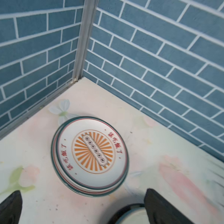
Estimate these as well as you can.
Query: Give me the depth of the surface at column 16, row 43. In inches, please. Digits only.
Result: 9.9
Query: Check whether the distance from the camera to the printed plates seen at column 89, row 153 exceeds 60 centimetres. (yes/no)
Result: No.
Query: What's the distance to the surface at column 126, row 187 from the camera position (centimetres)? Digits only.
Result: 31.6
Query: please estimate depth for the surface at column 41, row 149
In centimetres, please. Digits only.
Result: 27.7
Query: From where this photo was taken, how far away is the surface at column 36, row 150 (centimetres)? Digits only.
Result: 26.9
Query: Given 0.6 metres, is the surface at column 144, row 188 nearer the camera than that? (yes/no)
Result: Yes.
